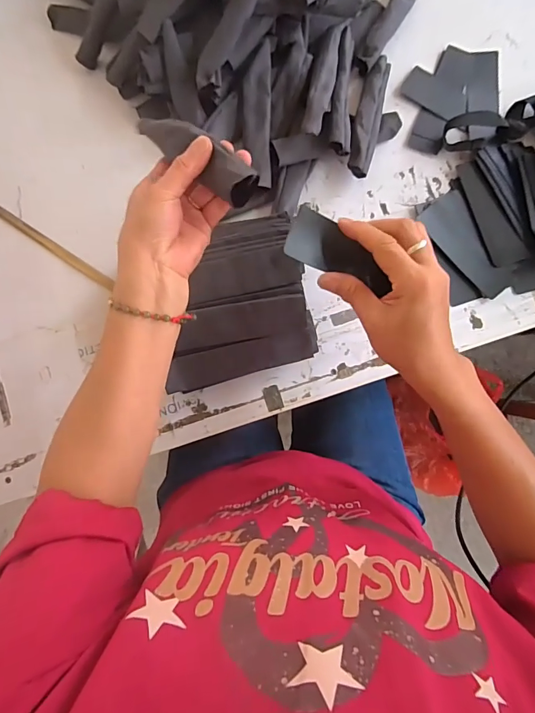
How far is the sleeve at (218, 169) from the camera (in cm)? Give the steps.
Edge pixels: (142, 118), (251, 197)
Physical size ~ 11.5 cm
Apparent size = sqrt((251 - 142)**2 + (197 - 118)**2) = 135 px
Focal length ~ 410 px
Distance from the camera = focal length * physical size / apparent size = 410 * 11.5 / 135 = 34.9 cm
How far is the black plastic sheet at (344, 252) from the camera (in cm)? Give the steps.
Edge pixels: (290, 226), (391, 289)
Physical size ~ 10.2 cm
Apparent size = sqrt((391 - 290)**2 + (289 - 226)**2) = 119 px
Distance from the camera = focal length * physical size / apparent size = 410 * 10.2 / 119 = 35.1 cm
